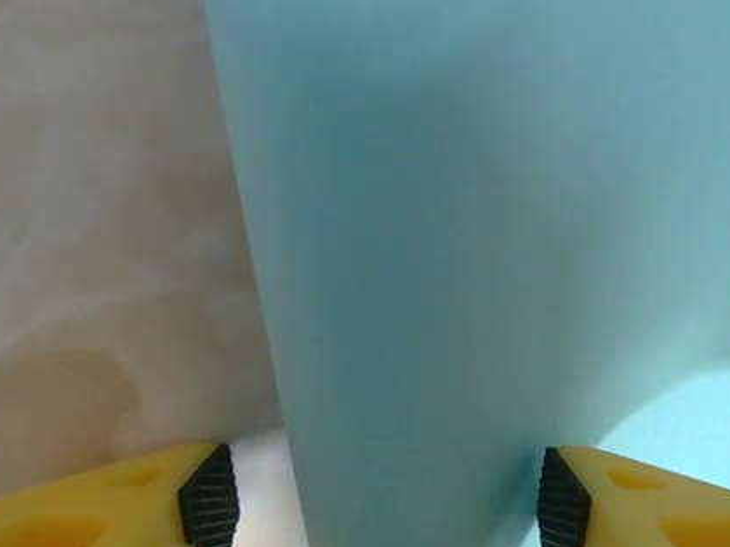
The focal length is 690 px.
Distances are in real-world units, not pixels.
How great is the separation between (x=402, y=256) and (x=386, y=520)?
1.64 inches

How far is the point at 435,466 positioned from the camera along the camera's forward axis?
99 millimetres

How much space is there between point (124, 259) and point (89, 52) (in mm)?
24

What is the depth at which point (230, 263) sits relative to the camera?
8.4 centimetres

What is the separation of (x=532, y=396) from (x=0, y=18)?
0.267 feet

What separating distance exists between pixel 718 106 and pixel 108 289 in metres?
0.083

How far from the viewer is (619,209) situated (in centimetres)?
9.3

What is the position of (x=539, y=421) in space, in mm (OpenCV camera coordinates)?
(26, 22, 101)

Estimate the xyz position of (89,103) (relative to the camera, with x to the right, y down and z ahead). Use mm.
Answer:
(-30, -19, 74)

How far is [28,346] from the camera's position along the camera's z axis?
0.273ft

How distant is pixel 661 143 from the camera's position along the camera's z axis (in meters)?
0.090

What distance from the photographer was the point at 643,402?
10.7 cm

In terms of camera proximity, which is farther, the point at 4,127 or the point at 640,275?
the point at 640,275

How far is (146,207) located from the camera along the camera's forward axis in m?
0.080

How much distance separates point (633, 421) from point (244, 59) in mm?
80

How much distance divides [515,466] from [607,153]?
48mm

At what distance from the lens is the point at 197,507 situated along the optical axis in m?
0.084

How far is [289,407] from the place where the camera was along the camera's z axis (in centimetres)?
9.4

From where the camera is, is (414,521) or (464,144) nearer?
(464,144)

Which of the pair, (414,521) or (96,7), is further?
(414,521)

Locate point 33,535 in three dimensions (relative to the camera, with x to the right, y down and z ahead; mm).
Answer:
(-35, 28, 74)
